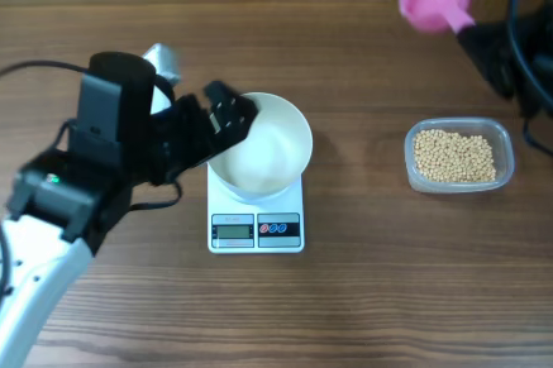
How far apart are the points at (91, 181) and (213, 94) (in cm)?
18.2
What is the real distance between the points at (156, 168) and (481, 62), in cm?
33.0
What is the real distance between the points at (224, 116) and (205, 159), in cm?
4.8
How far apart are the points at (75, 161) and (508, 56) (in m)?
0.392
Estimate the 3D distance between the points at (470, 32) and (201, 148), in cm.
30.5
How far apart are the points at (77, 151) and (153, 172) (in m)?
0.083
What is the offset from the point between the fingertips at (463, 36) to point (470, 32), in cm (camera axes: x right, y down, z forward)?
0.2, 0.0, -1.1
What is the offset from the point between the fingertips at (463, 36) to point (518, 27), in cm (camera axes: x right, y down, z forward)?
2.8, 1.1, -6.0
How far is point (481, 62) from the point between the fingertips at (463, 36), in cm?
6.8
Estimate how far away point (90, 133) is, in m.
0.485
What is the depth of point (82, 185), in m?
0.458
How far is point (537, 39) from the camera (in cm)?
51.5
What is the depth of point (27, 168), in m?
0.463
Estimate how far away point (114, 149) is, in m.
0.486
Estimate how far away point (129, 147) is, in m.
0.528
